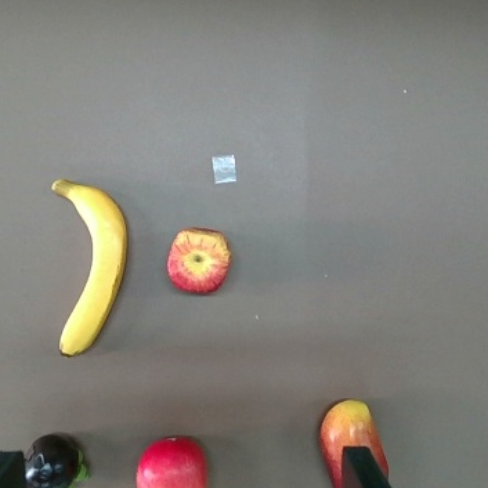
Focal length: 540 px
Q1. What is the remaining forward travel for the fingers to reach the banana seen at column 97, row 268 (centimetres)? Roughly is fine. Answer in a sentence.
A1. For the fingertips to be even with the banana seen at column 97, row 268, the arm must advance 41 centimetres.

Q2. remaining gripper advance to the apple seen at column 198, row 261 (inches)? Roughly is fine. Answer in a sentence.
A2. The forward offset of the apple seen at column 198, row 261 from the gripper's fingertips along the tool axis is 15 inches.

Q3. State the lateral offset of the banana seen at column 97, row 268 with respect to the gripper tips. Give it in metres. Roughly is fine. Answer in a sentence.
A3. Taken left-right from the claw, the banana seen at column 97, row 268 is located 0.12 metres to the left.

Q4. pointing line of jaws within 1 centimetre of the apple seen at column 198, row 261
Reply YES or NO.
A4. NO

